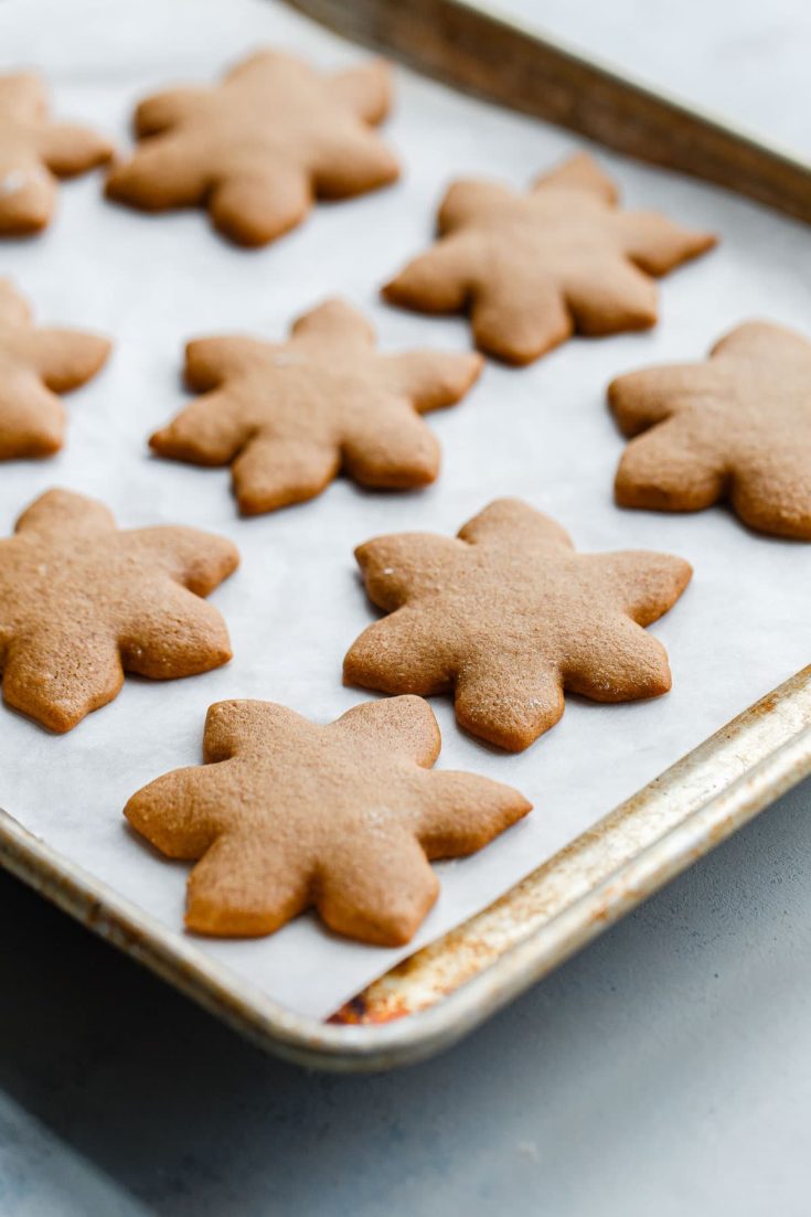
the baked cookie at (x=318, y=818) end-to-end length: 8.3 cm
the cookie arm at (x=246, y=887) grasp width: 2.6 cm
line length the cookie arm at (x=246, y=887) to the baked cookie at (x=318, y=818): 2.3 cm
